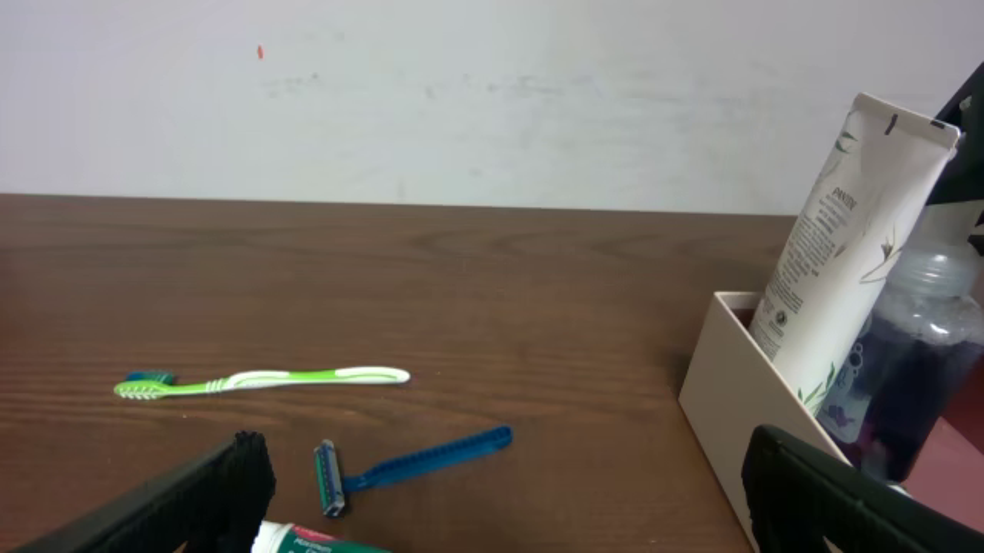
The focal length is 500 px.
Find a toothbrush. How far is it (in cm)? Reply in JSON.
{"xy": [148, 384], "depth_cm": 33.0}
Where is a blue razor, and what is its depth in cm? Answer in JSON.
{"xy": [405, 467], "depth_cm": 28.9}
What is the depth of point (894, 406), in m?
0.26
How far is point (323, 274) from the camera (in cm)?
46.7
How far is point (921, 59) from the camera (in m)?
0.56
